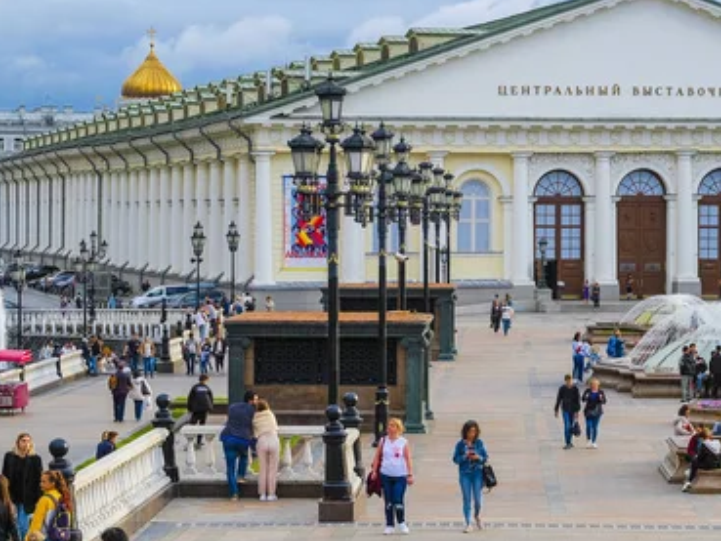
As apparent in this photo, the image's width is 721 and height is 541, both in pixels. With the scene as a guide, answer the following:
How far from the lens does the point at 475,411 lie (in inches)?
1653

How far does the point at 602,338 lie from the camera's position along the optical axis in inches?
2441

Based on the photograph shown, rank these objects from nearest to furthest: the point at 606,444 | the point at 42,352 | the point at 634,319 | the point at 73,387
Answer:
the point at 606,444 → the point at 73,387 → the point at 634,319 → the point at 42,352

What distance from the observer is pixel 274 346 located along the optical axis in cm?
3672

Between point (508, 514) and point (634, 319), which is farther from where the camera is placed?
point (634, 319)

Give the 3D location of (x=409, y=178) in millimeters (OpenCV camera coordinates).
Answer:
(941, -1769, 41668)

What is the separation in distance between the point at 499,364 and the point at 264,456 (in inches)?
1132

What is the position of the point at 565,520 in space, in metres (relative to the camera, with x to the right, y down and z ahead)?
(2.50, 3.05, 26.29)

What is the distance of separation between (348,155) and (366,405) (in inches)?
239

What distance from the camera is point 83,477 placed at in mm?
22640

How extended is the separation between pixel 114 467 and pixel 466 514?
13.5 feet

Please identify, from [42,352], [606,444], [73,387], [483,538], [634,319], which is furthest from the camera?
[42,352]

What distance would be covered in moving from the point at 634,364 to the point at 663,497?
19400 millimetres

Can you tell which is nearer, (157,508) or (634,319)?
(157,508)

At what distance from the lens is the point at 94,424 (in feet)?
141

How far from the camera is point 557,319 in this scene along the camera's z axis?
77.0m

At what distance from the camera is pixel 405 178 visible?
4108 cm

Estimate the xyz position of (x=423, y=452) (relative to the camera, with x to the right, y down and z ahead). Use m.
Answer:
(1.00, 2.89, 34.39)

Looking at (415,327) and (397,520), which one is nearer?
(397,520)

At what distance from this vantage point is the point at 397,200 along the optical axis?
4170cm

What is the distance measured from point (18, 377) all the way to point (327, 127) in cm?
2026

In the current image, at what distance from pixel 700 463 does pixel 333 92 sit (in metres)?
7.39

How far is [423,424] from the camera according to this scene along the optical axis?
122 ft
